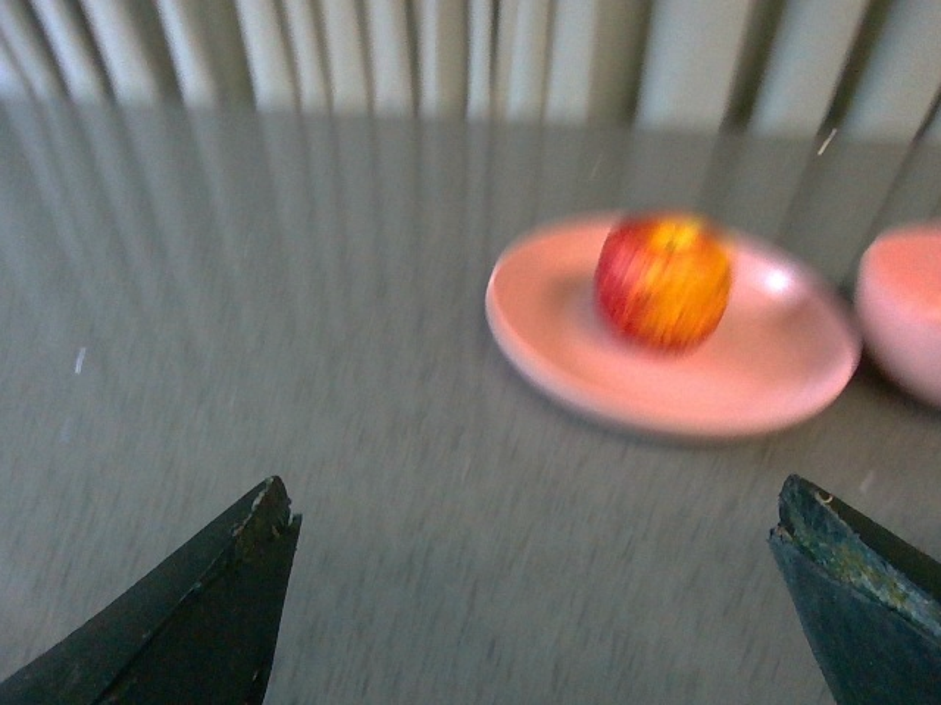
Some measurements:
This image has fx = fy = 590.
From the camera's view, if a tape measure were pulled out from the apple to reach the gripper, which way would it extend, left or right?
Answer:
Left.
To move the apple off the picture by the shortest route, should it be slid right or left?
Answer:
Right.
